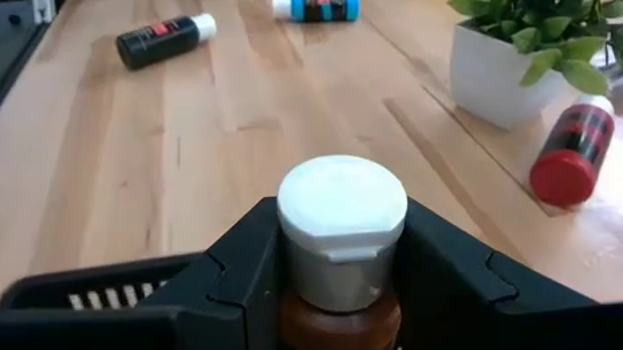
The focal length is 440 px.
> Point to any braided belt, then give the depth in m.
Not in this picture
